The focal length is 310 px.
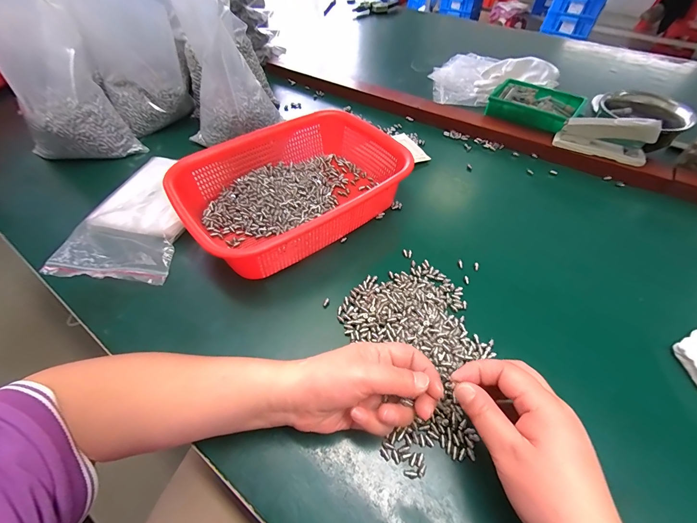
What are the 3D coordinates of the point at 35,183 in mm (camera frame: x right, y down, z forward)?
(-589, -146, 582)

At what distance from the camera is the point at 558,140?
1.652ft

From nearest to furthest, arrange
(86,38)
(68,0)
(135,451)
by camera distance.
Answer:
(135,451) → (68,0) → (86,38)

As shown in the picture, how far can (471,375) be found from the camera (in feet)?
0.77

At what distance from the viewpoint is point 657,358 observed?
313mm

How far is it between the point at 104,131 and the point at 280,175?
0.30 m

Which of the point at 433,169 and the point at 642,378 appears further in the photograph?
the point at 433,169

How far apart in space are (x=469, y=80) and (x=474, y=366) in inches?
26.05

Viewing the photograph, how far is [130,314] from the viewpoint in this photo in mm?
354

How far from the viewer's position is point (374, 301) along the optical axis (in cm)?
34.5

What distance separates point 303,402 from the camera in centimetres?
22.6

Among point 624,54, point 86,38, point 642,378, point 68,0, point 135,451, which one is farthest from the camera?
point 624,54

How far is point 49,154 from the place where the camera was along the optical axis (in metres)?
0.53

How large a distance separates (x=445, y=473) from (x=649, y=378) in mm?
237

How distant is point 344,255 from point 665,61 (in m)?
0.98

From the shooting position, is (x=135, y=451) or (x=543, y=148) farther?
(x=543, y=148)

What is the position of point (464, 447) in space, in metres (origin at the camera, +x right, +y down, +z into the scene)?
(0.097, 0.157, 0.260)

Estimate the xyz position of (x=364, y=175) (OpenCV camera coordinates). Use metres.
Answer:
(0.026, -0.137, 0.495)

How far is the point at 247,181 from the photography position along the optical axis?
452 mm

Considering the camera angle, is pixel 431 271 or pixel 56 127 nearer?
pixel 431 271

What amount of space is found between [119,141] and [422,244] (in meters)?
0.52

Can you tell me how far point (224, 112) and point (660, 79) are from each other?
0.92 meters

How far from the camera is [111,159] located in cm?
53.3
